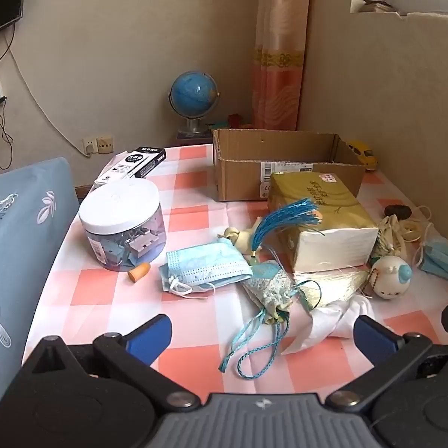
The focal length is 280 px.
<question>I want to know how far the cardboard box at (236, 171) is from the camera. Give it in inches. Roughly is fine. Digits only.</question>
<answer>15</answer>
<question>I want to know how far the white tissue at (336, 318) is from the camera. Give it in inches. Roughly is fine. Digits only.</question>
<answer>9</answer>
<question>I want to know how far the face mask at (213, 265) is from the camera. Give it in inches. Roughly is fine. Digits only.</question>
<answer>11</answer>
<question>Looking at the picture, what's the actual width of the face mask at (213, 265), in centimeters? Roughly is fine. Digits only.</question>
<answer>5</answer>
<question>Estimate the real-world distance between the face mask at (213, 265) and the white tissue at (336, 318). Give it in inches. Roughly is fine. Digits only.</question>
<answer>5</answer>
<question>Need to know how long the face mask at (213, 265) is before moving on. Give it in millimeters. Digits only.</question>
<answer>89</answer>
